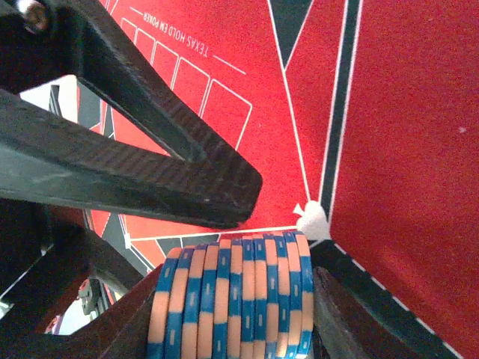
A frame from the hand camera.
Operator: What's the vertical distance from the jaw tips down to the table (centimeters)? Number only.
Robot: 2.8
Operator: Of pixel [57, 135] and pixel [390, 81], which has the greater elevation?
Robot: pixel [57, 135]
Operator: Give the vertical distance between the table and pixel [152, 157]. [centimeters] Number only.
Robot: 6.5
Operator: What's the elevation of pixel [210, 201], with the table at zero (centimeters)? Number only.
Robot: 5.6
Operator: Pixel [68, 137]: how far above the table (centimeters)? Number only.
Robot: 7.9
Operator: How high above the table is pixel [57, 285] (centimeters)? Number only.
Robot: 7.1
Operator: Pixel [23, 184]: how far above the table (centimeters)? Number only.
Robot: 8.6
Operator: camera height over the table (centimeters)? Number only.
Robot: 8.9
